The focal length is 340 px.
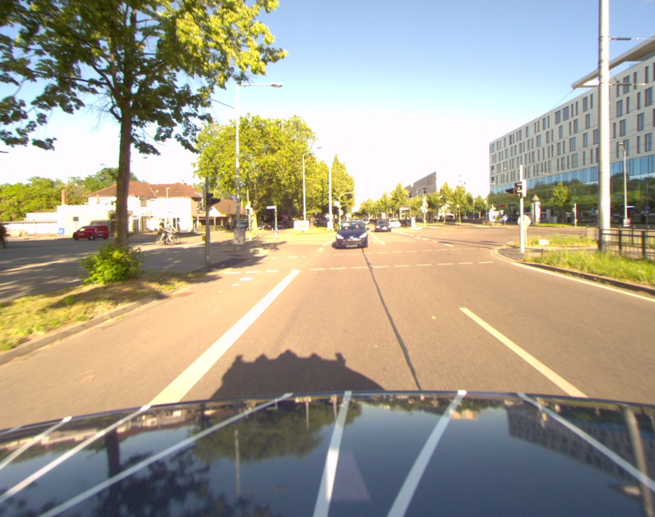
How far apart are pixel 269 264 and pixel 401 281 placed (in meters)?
6.61

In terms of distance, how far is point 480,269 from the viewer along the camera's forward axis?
33.3 feet

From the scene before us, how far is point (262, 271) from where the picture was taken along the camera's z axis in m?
12.1

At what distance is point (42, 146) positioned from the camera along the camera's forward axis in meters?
8.11

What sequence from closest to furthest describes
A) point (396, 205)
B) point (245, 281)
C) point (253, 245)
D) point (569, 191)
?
point (245, 281) → point (253, 245) → point (569, 191) → point (396, 205)

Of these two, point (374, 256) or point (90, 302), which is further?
point (374, 256)

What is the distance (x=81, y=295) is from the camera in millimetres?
7771

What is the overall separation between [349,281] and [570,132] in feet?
259

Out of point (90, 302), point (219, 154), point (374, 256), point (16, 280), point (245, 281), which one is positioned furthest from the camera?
point (219, 154)

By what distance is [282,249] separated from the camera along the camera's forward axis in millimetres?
20417

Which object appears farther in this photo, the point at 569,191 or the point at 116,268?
the point at 569,191

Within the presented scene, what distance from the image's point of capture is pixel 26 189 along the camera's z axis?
3255 inches

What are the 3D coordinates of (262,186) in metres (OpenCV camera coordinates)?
(-9.08, -10.43, 48.08)

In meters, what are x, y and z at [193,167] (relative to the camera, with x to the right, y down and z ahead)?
(-16.09, -11.12, 40.96)

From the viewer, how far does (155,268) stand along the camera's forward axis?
13191 millimetres

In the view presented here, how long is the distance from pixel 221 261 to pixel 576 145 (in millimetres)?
76896

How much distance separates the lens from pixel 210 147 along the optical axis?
4130cm

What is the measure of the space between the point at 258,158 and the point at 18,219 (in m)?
68.1

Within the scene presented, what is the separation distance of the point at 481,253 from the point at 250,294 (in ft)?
34.0

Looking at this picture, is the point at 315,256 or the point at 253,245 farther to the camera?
the point at 253,245

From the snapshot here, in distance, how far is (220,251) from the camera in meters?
19.8

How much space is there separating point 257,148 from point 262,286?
33975 millimetres

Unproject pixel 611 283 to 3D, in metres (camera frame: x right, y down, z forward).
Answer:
(6.14, 0.53, 6.95)
